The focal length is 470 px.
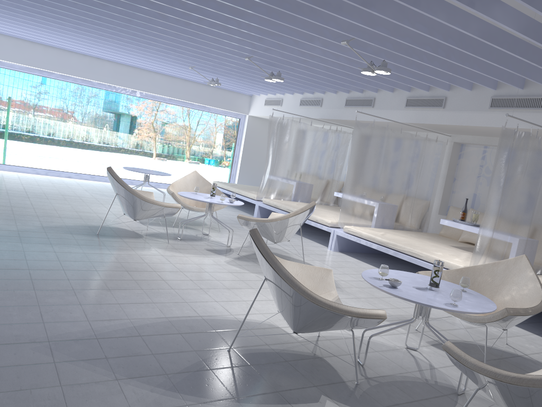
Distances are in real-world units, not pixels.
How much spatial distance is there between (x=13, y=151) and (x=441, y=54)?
30.5 feet

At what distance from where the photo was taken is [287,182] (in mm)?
8766

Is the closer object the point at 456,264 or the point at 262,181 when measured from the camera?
the point at 456,264

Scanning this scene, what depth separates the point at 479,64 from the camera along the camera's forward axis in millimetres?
5068

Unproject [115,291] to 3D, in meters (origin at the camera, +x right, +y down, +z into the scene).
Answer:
(-1.16, 0.65, 3.48)

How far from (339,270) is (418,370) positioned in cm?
248

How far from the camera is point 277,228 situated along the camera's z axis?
5168mm

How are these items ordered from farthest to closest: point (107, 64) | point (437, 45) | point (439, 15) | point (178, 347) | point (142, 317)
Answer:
point (107, 64), point (437, 45), point (439, 15), point (142, 317), point (178, 347)

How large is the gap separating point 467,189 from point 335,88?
8.91 ft

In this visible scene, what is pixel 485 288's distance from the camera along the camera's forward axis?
3.81 meters

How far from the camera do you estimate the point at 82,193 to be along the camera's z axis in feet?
25.7

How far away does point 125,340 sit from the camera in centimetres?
271

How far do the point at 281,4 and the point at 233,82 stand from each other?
568 centimetres

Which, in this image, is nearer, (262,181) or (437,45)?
(437,45)

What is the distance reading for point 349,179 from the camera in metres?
6.62

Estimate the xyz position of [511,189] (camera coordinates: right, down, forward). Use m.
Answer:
(2.49, -0.14, 4.86)

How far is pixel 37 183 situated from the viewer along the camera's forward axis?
8062 millimetres

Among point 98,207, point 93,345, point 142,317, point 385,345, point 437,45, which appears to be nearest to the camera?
point 93,345

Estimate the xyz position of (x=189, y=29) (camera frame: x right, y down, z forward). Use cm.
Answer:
(-96, -203, 549)

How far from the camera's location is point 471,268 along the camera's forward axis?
156 inches

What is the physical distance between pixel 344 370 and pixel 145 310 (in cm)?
139

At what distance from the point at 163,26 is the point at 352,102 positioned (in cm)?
363

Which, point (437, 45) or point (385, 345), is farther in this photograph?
point (437, 45)
